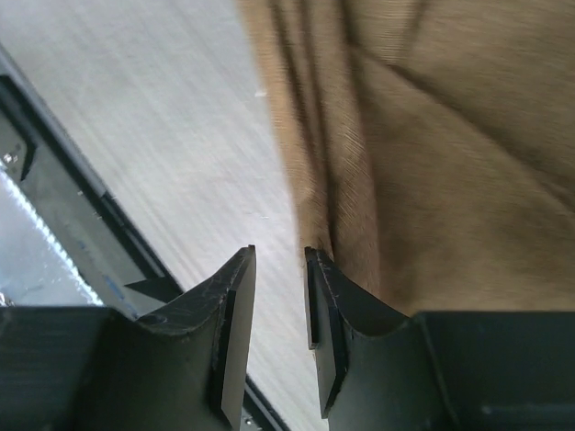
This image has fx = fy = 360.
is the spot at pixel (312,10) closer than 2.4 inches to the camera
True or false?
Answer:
False.
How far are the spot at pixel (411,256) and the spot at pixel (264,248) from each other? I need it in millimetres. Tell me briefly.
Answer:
The spot at pixel (411,256) and the spot at pixel (264,248) are 91 millimetres apart.
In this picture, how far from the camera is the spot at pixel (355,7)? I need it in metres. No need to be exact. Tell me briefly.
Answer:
Looking through the camera, the spot at pixel (355,7) is about 0.14 metres away.
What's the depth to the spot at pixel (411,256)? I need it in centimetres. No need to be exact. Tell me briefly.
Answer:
Along the camera's viewing axis, the spot at pixel (411,256) is 16 centimetres out.
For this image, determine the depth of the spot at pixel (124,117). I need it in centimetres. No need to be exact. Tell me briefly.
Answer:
Along the camera's viewing axis, the spot at pixel (124,117) is 24 centimetres out.
